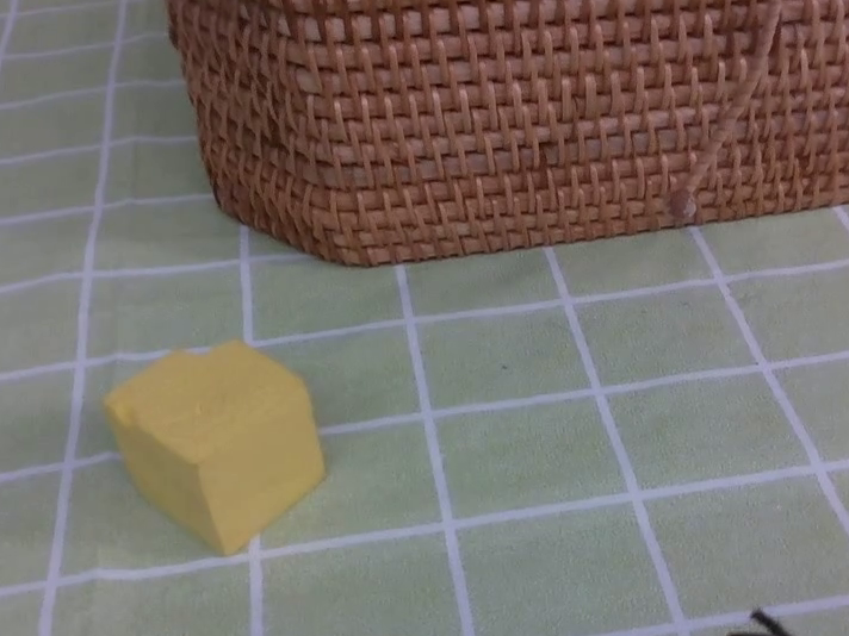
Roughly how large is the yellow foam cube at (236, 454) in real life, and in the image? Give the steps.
Actual span ≈ 4.8 cm
Opposite edges: (156, 360), (284, 510)
Span in pixels = √((284 - 156)² + (510 - 360)²) = 197 px
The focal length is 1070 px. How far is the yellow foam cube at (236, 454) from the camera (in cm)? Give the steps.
Depth = focal length · actual span / span in pixels = 1070 · 4.8 / 197 = 26.1 cm
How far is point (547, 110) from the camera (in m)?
0.310
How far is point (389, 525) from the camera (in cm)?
26.8
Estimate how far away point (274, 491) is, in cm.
26.4
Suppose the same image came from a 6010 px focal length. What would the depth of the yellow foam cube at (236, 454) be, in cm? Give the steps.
Depth = focal length · actual span / span in pixels = 6010 · 4.8 / 197 = 146.4 cm
